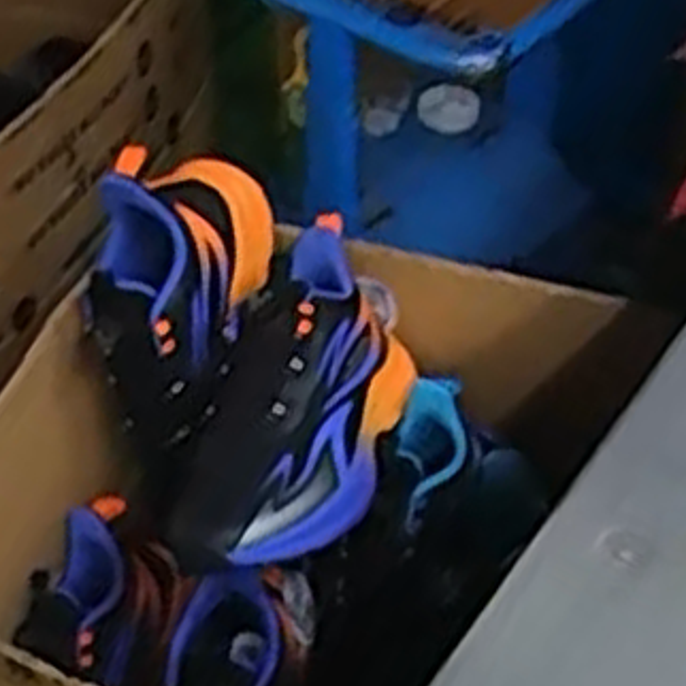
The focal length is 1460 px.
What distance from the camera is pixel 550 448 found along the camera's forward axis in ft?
3.216

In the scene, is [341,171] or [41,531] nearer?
[41,531]

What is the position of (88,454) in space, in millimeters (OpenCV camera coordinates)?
(-173, 76, 988)

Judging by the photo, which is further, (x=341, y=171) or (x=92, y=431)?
(x=341, y=171)

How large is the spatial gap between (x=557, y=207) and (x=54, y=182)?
0.655 m

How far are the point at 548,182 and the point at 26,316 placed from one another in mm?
667

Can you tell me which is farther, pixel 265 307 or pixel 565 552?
pixel 265 307

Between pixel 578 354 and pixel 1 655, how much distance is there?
42.2 cm

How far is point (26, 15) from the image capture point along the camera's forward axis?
5.158ft

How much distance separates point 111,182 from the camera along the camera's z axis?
92.5 centimetres

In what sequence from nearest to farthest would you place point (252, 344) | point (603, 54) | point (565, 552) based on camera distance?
point (565, 552), point (252, 344), point (603, 54)

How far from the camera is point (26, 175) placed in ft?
3.788

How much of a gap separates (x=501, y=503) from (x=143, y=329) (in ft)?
0.824

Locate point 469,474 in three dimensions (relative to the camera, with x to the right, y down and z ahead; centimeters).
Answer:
(8.0, 8.3, 94.1)

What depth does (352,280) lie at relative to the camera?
97.9 centimetres

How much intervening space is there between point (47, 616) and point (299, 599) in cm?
16.2

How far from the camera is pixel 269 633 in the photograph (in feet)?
2.970

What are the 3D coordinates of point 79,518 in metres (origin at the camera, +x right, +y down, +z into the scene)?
(-0.176, 0.117, 0.978)

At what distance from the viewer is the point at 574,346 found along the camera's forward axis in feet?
3.164

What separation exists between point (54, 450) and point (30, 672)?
25.3 cm

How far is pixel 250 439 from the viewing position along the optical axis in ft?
2.809

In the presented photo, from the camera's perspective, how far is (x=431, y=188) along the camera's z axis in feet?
5.290

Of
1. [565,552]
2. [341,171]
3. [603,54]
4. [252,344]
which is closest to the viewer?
[565,552]
